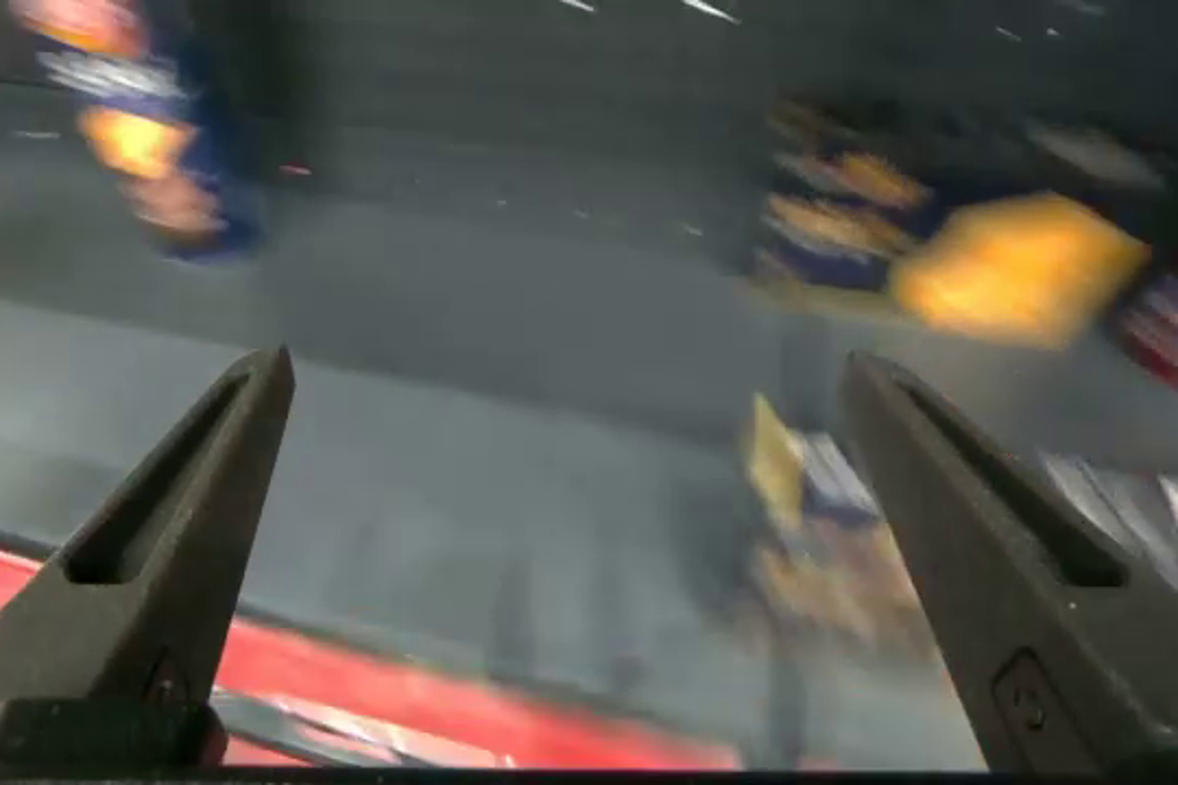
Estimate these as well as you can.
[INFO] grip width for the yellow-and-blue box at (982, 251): 11.4 cm
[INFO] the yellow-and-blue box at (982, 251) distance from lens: 37.4 cm
